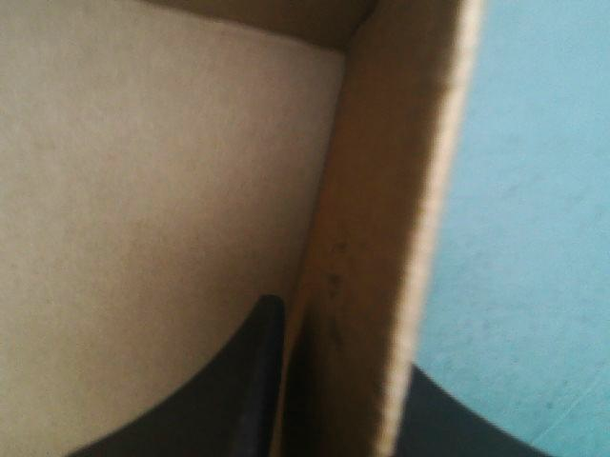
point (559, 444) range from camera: 16 centimeters
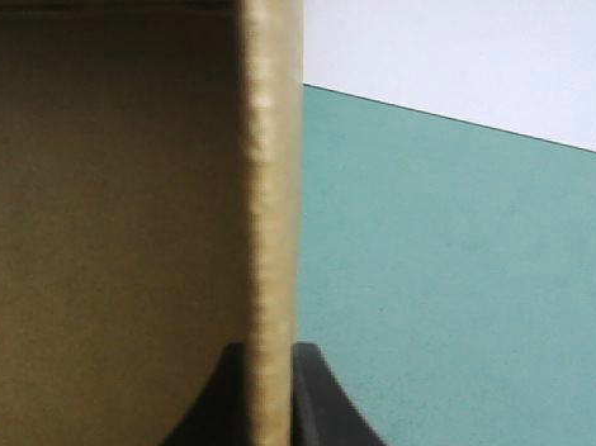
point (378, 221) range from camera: 55 centimeters
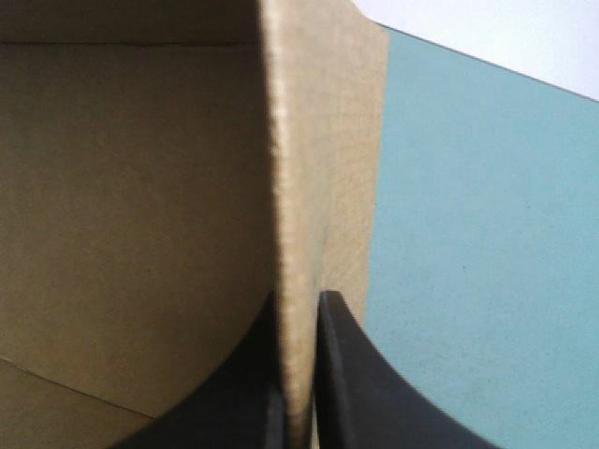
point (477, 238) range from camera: 40 centimeters
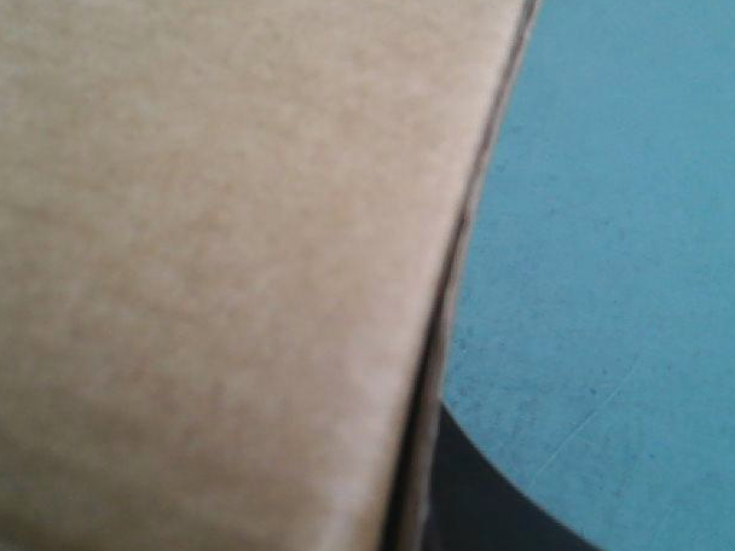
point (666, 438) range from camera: 23 centimeters
